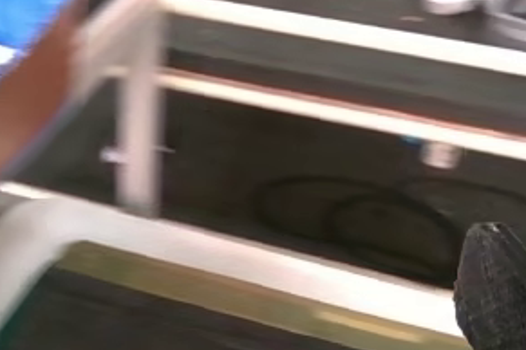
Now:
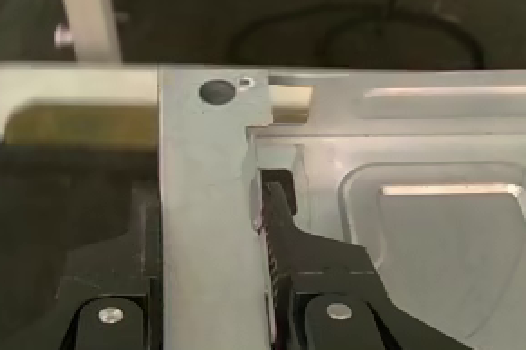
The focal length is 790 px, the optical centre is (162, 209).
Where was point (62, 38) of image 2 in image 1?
[109, 157]
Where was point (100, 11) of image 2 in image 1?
[147, 174]
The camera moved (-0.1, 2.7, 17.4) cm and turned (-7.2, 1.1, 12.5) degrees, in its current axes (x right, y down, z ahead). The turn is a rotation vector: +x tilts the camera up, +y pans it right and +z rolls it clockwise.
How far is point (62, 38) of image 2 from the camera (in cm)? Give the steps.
Match in image 1: (109, 157)
Lens distortion: small
With the camera's turn undone = (109, 157) rotated by (7.2, -1.1, -12.5) degrees = (72, 71)
Parallax in y = 71 − 38 = 33 px
Pixels from centre = 71 − 209 = -138 px
Depth = (focal length × move down − pixels from centre × move ahead) / parallax = (790 × 2.7 − (-138) × 17.4) / 33 = (2133 − (-2401.2)) / 33 = 4534.2 / 33 = 137.4 cm
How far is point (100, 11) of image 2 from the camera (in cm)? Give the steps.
Match in image 1: (147, 174)
Lens distortion: small
With the camera's turn undone = (147, 174) rotated by (7.2, -1.1, -12.5) degrees = (113, 80)
Parallax in y = 80 − 11 = 69 px
Pixels from centre = 80 − 209 = -129 px
Depth = (focal length × move down − pixels from centre × move ahead) / parallax = (790 × 2.7 − (-129) × 17.4) / 69 = (2133 − (-2244.6)) / 69 = 4377.6 / 69 = 63.4 cm
